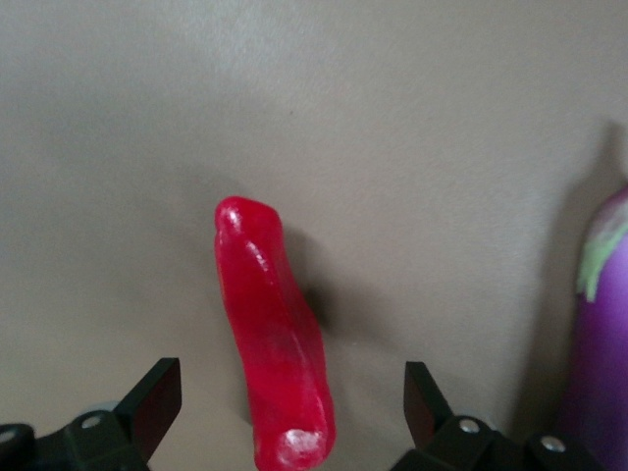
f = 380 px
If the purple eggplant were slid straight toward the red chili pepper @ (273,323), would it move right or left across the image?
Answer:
left
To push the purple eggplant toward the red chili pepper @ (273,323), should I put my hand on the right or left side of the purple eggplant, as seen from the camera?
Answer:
right
